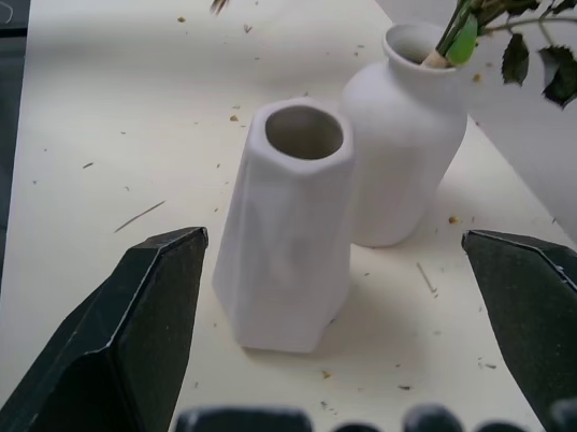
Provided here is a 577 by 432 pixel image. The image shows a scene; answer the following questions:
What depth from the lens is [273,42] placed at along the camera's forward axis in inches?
17.41

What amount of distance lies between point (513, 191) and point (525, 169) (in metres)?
0.036

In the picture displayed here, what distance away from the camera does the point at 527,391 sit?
8.0 centimetres

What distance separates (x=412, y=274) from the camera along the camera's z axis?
0.948 ft

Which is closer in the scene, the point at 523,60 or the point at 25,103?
the point at 523,60

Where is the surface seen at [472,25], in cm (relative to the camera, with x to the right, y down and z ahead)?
(8.4, -8.7, 18.7)

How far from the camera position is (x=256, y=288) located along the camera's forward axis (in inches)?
7.84

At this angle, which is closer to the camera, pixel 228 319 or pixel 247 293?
pixel 247 293

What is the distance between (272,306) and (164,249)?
0.133m

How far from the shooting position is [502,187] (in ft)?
1.146

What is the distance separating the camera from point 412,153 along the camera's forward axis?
22.7cm

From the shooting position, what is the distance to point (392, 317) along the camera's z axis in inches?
10.59

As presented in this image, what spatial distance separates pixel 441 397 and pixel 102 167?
27.7cm

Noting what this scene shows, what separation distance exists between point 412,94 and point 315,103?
2.80 inches

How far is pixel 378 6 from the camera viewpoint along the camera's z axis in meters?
0.514

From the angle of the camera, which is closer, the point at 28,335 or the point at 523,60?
the point at 523,60

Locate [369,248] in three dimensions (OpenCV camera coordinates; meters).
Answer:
(0.057, 0.023, 0.298)

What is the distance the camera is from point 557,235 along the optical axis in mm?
326

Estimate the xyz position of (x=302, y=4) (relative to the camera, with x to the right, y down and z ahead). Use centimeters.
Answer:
(1.7, -25.2, 49.5)

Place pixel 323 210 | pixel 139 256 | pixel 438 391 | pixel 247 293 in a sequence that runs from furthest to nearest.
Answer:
pixel 438 391 > pixel 247 293 > pixel 323 210 > pixel 139 256

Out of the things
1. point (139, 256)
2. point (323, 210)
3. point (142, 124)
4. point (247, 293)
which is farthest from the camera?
point (142, 124)

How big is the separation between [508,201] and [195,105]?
0.277 metres

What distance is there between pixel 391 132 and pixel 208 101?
0.205m
